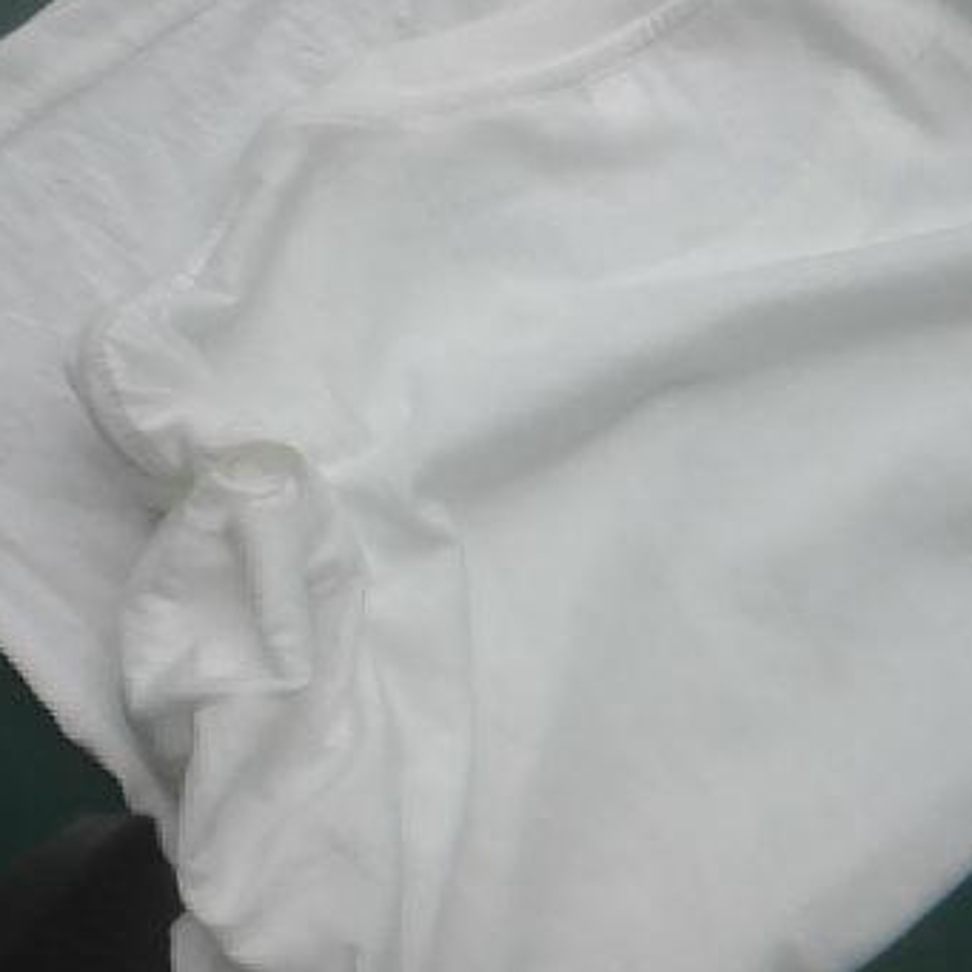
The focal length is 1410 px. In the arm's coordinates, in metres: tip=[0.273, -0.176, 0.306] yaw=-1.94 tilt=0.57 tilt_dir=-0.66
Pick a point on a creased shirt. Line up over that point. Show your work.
Creased shirt: at (799, 414)
Going straight down, the gripper lands at: (461, 850)
Error right in the picture ~ 0.092 m
Error up in the picture ~ 0.109 m
Picture right, in the arm's axes = (cos(yaw), sin(yaw)) = (cos(-1.94), sin(-1.94)) = (-0.361, -0.933)
Picture up, in the arm's axes = (-sin(yaw), cos(yaw)) = (0.933, -0.361)
Move = error right * picture right + error up * picture up = 0.092 * (-0.361, -0.933) + 0.109 * (0.933, -0.361) = (0.068, -0.125) m
Target = tip + move = (0.273, -0.176) + (0.068, -0.125) = (0.341, -0.301) m
Length of the move = sqrt(0.068**2 + (-0.125)**2) = 0.142 m
Lined up already (within 0.02 m)? 0.142 >= 0.02, so no
